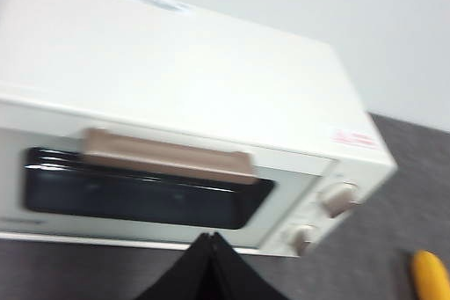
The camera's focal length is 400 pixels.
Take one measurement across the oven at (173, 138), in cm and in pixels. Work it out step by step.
Real size ≈ 27.6 cm
Edges: (166, 248), (182, 4)
Size in the image = √((182 - 166)² + (248 - 4)²) = 245 px
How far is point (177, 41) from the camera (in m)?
0.40
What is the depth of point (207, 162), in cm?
31.9
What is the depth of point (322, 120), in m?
0.39
